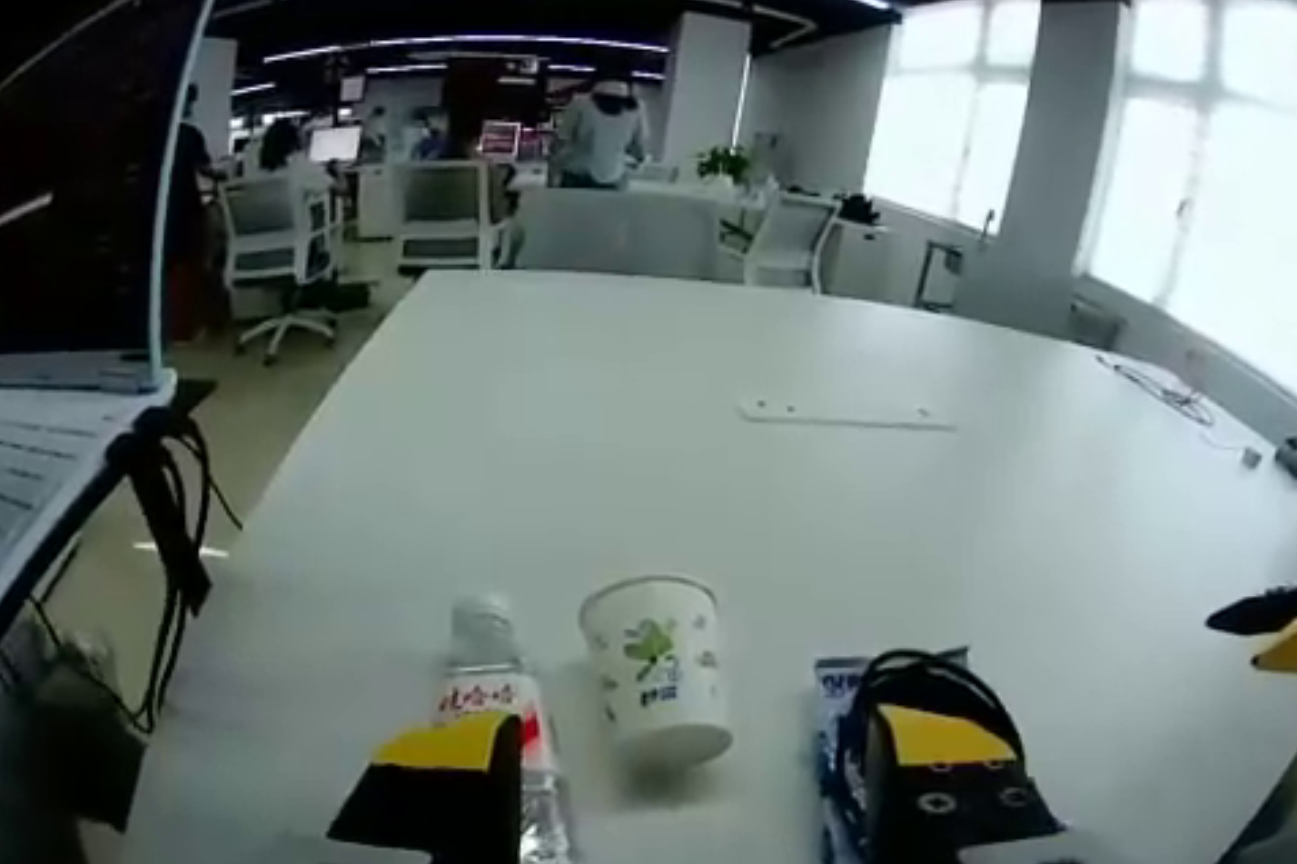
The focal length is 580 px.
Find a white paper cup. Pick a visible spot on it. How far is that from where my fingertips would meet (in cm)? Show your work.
Where the fingertips would meet: pixel (684, 689), depth ≈ 12.4 cm
White paper cup: pixel (652, 628), depth ≈ 25.6 cm
Forward = object depth − fingertip depth = 25.6 − 12.4 = 13.2 cm
Right of the fingertips ≈ -1.7 cm
Down from the fingertips ≈ 2.3 cm
Straight-line distance = √(forward² + right² + down²) = √(13.2² + (-1.7)² + 2.3²) = 13.5 cm
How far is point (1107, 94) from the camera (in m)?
1.933
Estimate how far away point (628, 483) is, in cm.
46.5
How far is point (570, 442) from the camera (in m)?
0.508
